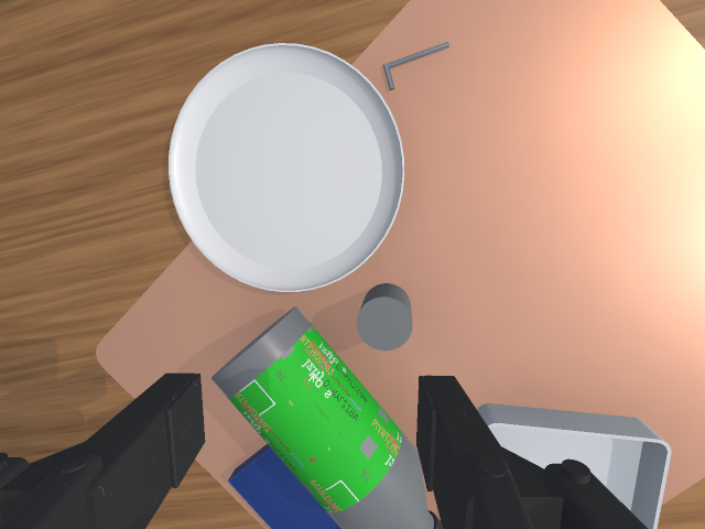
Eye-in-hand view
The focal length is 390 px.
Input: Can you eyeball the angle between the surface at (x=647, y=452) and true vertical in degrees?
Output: 1
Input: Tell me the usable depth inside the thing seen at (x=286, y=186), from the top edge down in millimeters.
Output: 9
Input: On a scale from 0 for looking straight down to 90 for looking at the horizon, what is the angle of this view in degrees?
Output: 11
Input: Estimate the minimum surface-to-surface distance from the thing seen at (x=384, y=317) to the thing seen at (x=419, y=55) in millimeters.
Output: 123
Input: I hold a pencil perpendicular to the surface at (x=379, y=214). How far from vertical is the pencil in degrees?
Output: 22
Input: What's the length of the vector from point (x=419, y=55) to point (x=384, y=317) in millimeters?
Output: 160
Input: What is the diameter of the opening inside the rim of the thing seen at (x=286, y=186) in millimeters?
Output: 153
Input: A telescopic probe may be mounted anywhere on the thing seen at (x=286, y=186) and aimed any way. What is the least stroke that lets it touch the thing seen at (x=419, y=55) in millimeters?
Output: 11
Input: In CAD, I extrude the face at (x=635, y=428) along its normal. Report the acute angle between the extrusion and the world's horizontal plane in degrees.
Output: 0
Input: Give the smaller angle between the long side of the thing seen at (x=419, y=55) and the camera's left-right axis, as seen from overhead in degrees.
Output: 17
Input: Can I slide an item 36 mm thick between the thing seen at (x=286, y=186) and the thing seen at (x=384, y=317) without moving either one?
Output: nope
